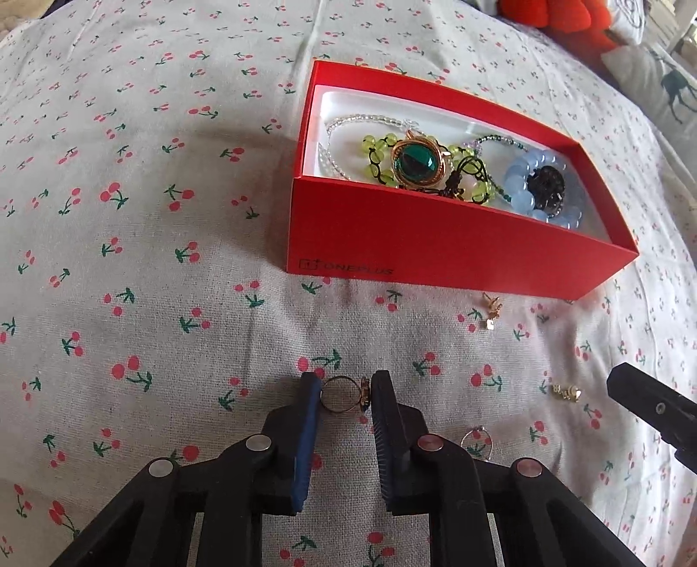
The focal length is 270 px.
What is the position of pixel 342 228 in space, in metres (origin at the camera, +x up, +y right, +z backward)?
(0.023, -0.002, -0.113)

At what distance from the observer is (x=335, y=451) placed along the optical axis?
0.112 m

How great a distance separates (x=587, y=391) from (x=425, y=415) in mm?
109

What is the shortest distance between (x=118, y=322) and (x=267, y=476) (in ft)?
0.302

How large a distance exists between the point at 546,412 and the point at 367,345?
10.3 cm

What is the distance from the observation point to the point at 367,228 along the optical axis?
0.113 meters

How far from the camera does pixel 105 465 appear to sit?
0.085m

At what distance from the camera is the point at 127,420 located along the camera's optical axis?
0.096 m

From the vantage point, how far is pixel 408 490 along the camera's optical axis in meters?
0.065

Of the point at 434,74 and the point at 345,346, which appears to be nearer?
the point at 345,346

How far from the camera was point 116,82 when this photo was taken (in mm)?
162

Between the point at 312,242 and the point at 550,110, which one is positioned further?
the point at 550,110

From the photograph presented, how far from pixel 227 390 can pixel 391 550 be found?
0.091m

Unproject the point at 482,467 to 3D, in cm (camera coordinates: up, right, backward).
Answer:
(-4.4, 3.3, -6.7)

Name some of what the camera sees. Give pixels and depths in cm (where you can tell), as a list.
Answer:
- green brooch [413,164]: 12.2 cm
- gold ring [339,395]
- gold earring [493,310]: 15.3 cm
- red box [435,244]: 12.1 cm
- silver ring [477,441]
- gold stud [566,392]: 14.3 cm

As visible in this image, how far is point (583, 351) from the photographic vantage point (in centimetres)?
15.5

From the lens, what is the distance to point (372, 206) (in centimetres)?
10.3

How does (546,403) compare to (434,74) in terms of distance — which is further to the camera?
(434,74)
